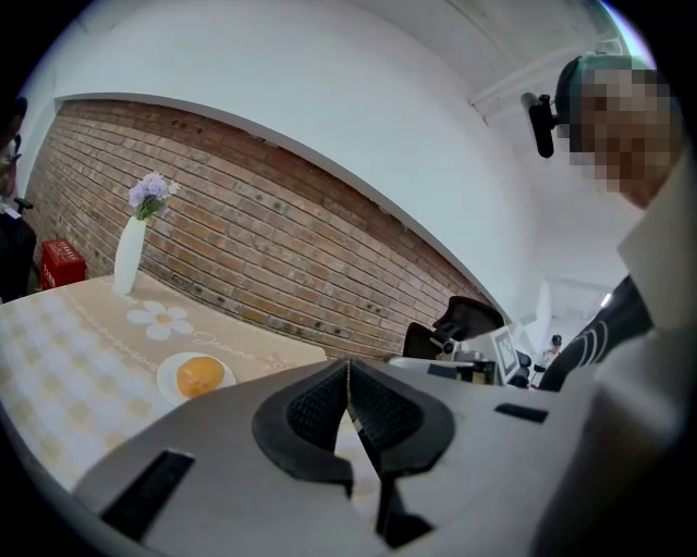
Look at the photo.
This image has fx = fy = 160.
Guess how far the surface at x=443, y=201 is from the lens.
=> 768 mm
distance from camera to the surface at x=488, y=252?
=> 991 mm
Is it the case that the surface at x=407, y=276 lies farther from the camera than the surface at x=419, y=220?
=> Yes
I want to know how far the surface at x=291, y=229 is from the camera.
=> 669 mm
Tell me if the surface at x=341, y=214 is nearer to the camera than 400 mm.
=> No
Depth of the surface at x=418, y=234 from the viewer?
=> 830 mm
What is the true 3D distance from the surface at x=419, y=220 to the surface at x=488, y=252?
=> 740 mm
